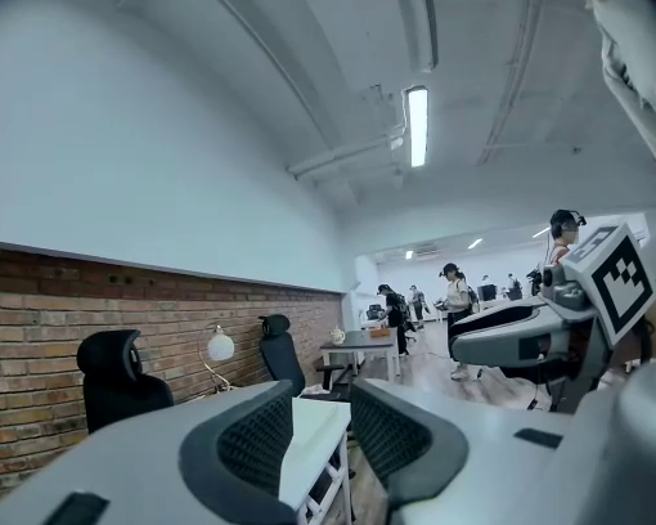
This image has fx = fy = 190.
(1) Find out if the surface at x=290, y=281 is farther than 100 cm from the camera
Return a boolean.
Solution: true
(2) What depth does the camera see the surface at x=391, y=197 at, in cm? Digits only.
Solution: 351.4
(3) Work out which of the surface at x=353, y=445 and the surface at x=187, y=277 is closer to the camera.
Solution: surface at x=187, y=277
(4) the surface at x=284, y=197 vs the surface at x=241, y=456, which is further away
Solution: surface at x=284, y=197
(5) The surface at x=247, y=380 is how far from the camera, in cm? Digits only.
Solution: 114.2
